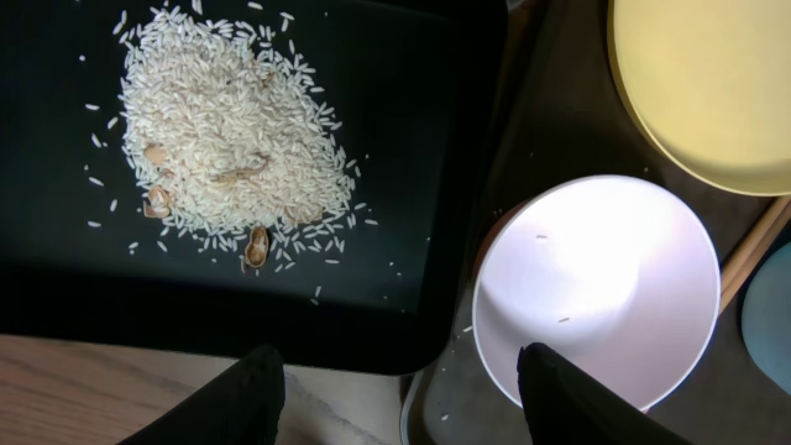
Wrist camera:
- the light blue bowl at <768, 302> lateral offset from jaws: 20.9 cm to the right
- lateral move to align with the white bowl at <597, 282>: 11.5 cm to the right
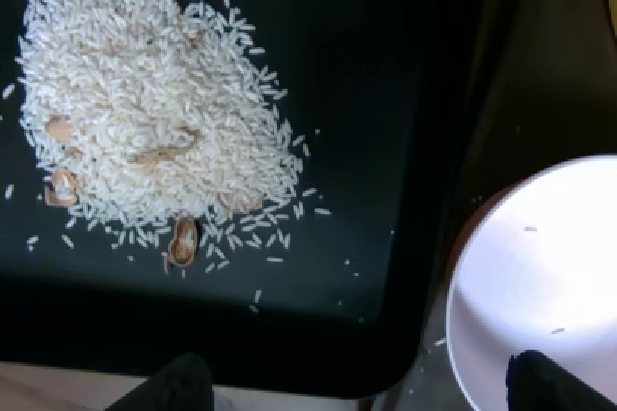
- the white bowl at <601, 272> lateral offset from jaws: 11.5 cm to the right
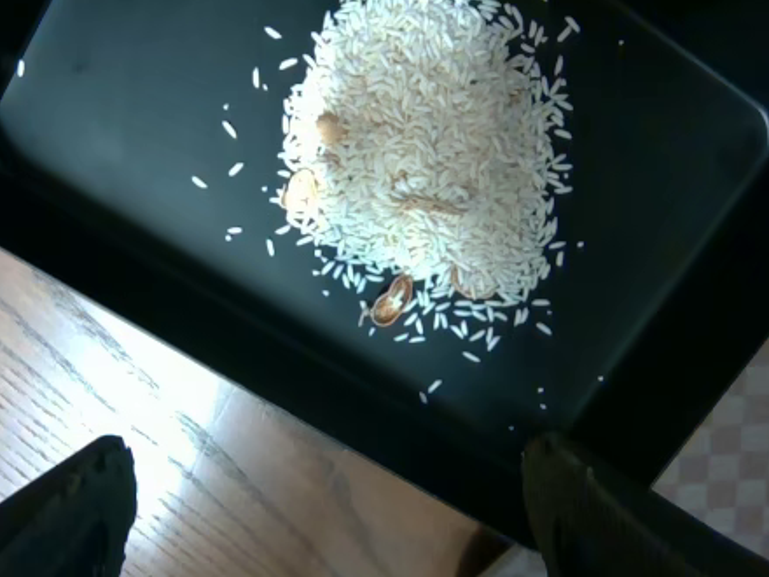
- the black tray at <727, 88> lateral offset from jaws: 14.6 cm to the right
